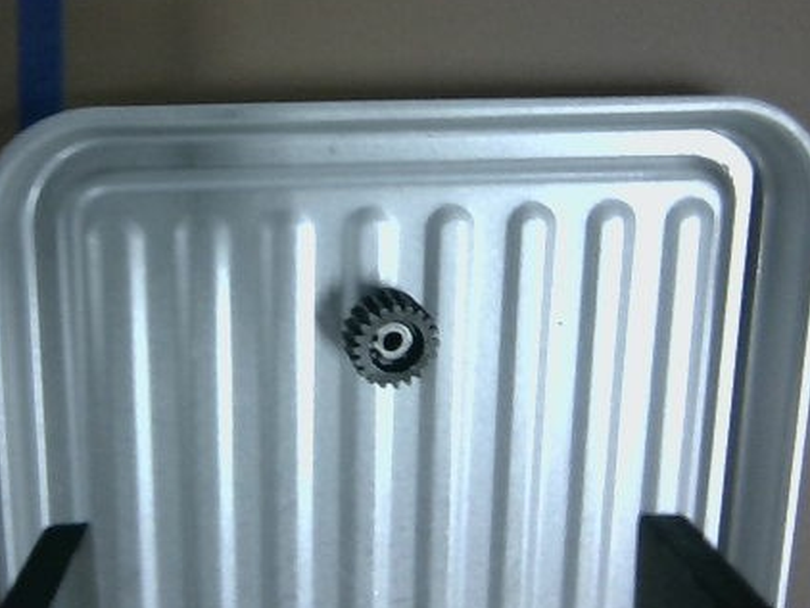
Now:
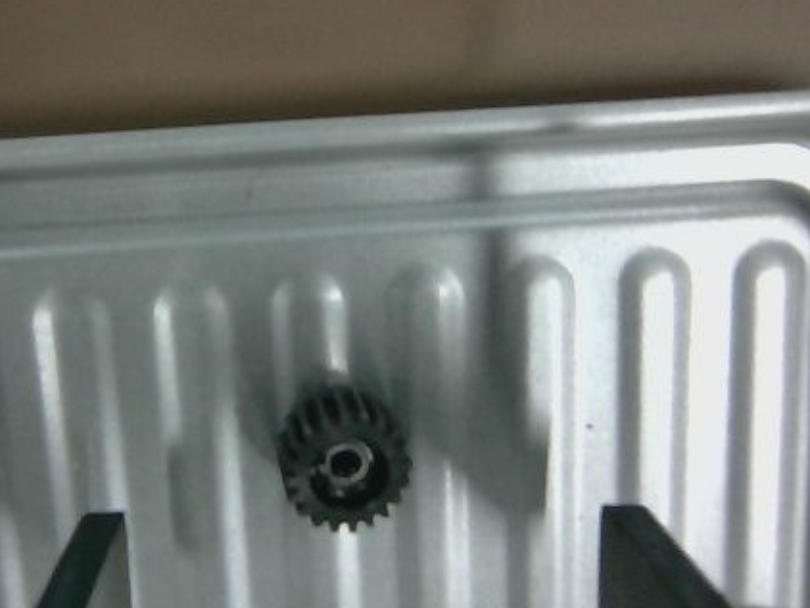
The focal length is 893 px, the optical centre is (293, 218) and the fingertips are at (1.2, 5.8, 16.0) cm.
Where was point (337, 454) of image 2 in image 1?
[388, 333]
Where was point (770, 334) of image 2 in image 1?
[688, 262]
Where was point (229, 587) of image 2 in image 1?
[298, 432]
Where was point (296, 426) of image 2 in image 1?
[360, 313]
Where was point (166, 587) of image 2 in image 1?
[253, 432]
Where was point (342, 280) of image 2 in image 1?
[395, 214]
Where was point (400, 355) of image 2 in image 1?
[431, 267]
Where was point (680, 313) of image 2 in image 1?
[627, 246]
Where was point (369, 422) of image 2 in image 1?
[412, 312]
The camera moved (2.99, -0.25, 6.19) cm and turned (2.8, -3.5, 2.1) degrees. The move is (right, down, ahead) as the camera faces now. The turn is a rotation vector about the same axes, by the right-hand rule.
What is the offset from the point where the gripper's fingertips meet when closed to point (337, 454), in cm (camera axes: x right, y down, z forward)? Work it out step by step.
Same point in image 1: (388, 333)
Lens distortion: small
Without the rotation = (388, 333) rotated by (-2.8, 3.5, -2.1) degrees = (450, 374)
Shift in x = 450 - 337 = 113 px
Pixels from centre = 450 - 293 = 157 px
Depth = (focal length * move right - pixels from centre * move ahead) / shift = (893 * 2.99 - 157 * 6.19) / 113 = (2670.07 - 971.83) / 113 = 1698.24 / 113 = 15.0 cm
Right of the camera = (x - centre x) * depth / focal length = (337 - 293) * 15.0 / 893 = 0.7 cm
Down from the camera = (y - centre y) * depth / focal length = (454 - 218) * 15.0 / 893 = 4.0 cm
From the fingertips = (right, down, depth) - fingertips = (0.7, 4.0, 15.0) - (1.2, 5.8, 16.0) = (-0.5, -1.8, -1.0) cm
Between the fingers? no
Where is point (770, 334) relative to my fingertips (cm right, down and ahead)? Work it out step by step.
Same point in image 1: (688, 262)
Lens distortion: small
Without the rotation = (688, 262) rotated by (-2.8, 3.5, -2.1) degrees = (759, 292)
Shift in y = 292 - 334 = -42 px
Pixels from centre = 292 - 218 = 74 px
Depth = (focal length * move down - pixels from centre * move ahead) / shift = (893 * (-0.25) - 74 * 6.19) / (-42) = (-223.25 - 458.06) / (-42) = -681.31 / (-42) = 16.2 cm
Right of the camera = (x - centre x) * depth / focal length = (770 - 293) * 16.2 / 893 = 8.7 cm
Down from the camera = (y - centre y) * depth / focal length = (334 - 218) * 16.2 / 893 = 2.1 cm
From the fingertips = (right, down, depth) - fingertips = (8.7, 2.1, 16.2) - (1.2, 5.8, 16.0) = (7.5, -3.7, 0.2) cm
Between the fingers? no
